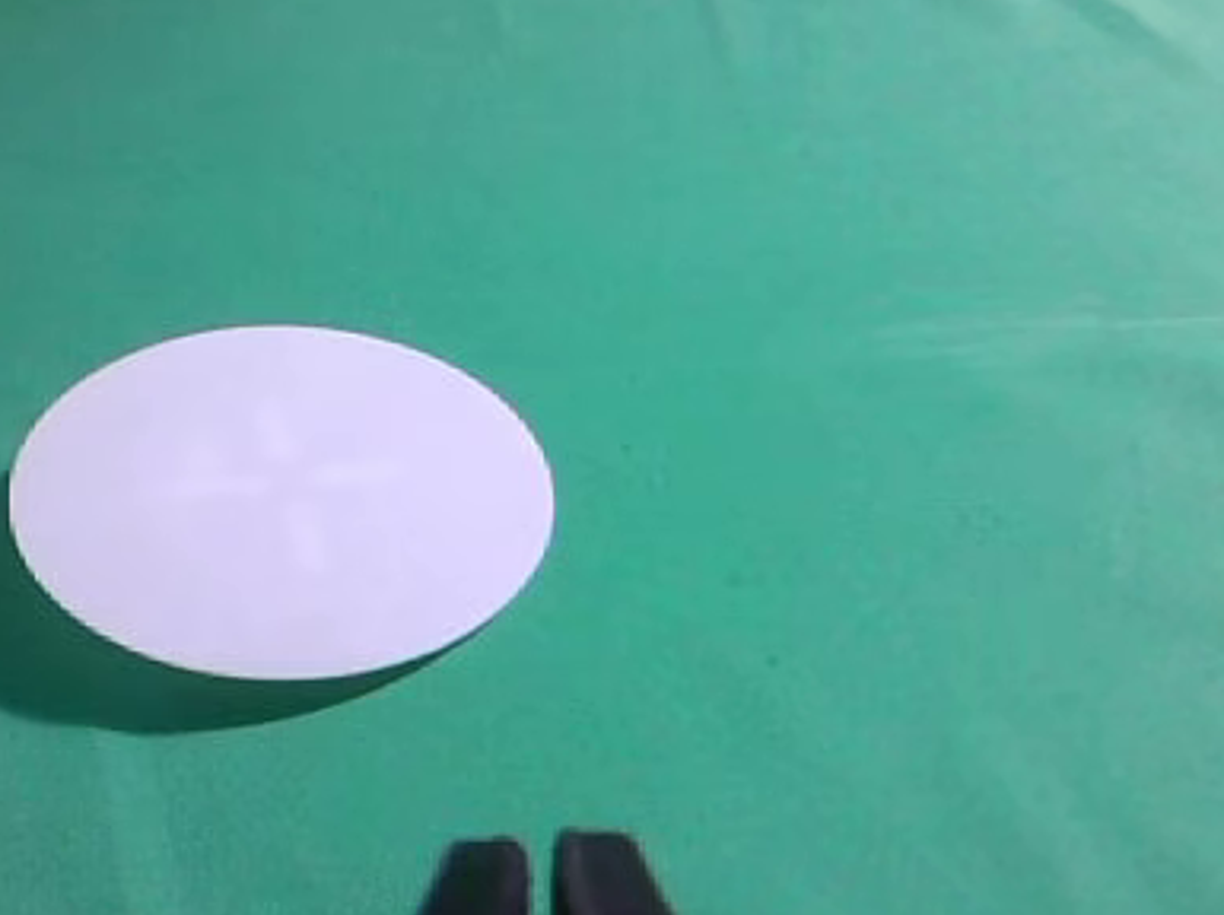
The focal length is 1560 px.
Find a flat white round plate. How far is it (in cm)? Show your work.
Pixel: (281, 500)
Endpoints: (11, 501), (554, 501)
Apparent size = 554 - 11 = 543 px
Real size ≈ 11.7 cm
Distance = focal length × real size / apparent size = 1560 × 11.7 / 543 = 33.6 cm
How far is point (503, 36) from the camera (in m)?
0.547
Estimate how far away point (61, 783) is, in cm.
29.3
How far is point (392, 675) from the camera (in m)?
0.311
